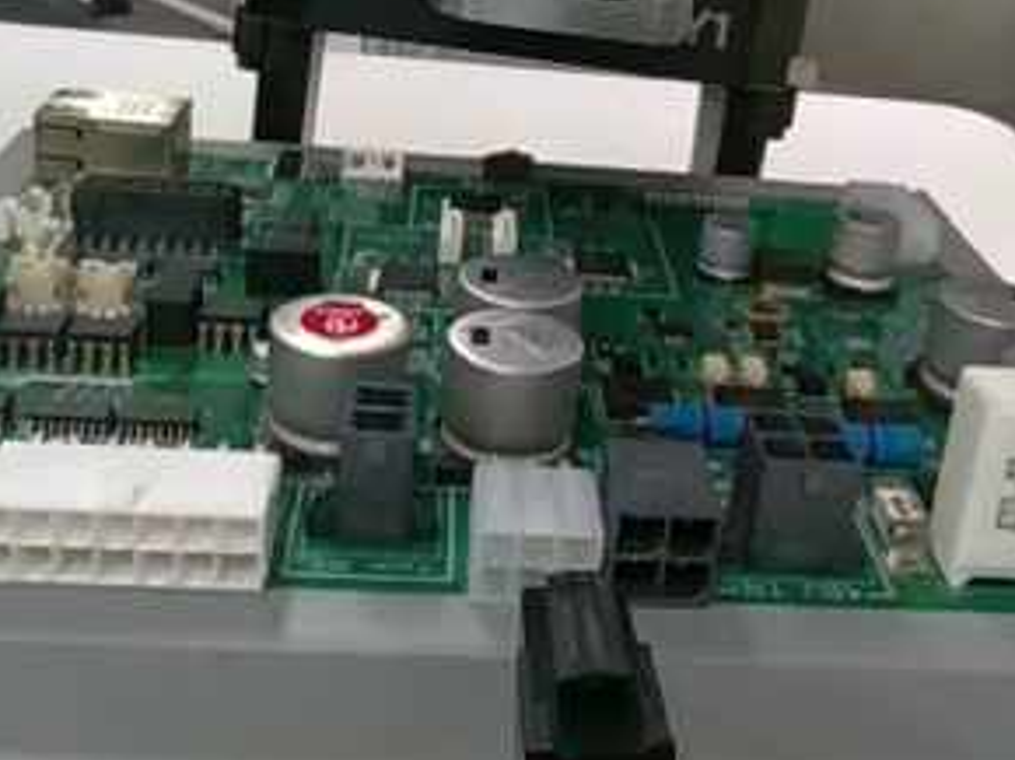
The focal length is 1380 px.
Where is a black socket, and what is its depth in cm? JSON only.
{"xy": [670, 506], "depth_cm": 15.9}
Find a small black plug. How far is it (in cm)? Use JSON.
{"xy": [593, 719], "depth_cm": 11.7}
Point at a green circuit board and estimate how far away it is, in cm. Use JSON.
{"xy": [145, 327], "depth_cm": 20.7}
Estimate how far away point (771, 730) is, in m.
0.156
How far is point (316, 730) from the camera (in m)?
0.151
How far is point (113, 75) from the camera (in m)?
0.790
